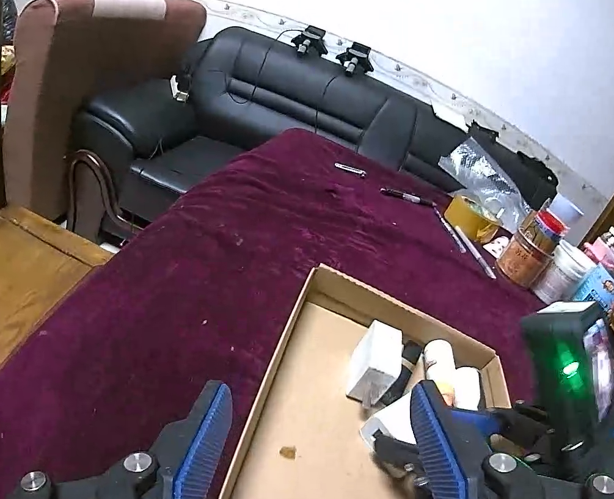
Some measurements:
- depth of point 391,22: 1.45 m
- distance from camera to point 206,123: 1.44 m
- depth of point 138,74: 1.27 m
